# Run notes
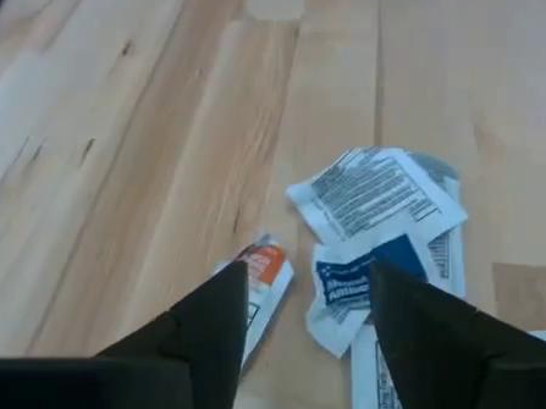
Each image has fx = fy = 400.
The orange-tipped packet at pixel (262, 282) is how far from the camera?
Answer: 146 mm.
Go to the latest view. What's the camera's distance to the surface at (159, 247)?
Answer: 161 mm.
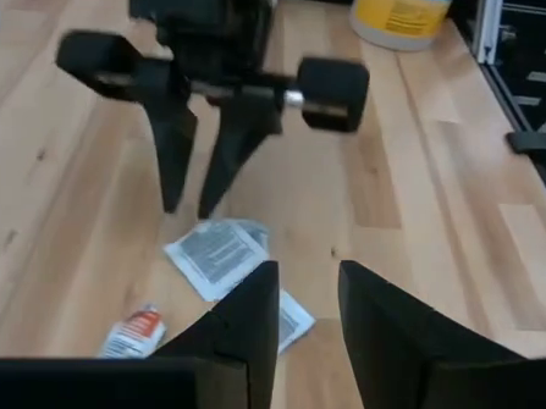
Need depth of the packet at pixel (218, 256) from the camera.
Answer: 256 mm.
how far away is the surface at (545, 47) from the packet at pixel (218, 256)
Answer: 580 mm.
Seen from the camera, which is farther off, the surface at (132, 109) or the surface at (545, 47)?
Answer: The surface at (545, 47).
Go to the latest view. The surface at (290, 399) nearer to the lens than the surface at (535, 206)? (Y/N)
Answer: Y.
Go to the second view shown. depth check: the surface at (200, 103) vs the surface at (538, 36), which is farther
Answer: The surface at (538, 36).
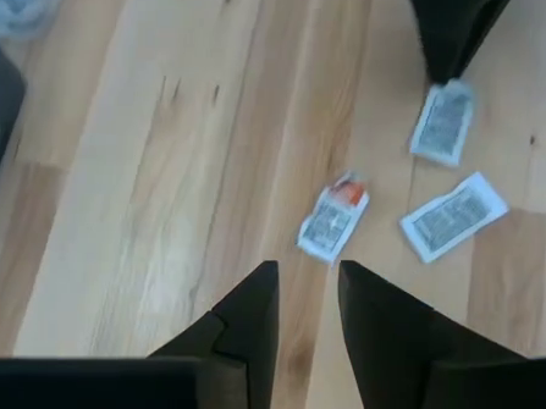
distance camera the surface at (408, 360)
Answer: 64 mm.
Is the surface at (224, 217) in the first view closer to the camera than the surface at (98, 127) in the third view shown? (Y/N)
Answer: Y.
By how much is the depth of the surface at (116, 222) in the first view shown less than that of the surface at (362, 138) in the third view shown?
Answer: 92 mm.
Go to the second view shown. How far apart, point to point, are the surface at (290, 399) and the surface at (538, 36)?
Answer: 599 mm.
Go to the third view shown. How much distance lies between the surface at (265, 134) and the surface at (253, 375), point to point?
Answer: 214 mm.
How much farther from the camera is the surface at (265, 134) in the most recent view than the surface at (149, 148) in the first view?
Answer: 70 mm.
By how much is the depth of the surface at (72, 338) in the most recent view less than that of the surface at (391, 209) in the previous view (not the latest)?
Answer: 75 mm.
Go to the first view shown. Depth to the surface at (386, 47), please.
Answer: 214 mm.
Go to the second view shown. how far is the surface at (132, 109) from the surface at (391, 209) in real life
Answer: 236 mm.
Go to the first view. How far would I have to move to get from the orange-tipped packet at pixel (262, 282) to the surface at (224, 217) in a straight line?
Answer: 35 mm.
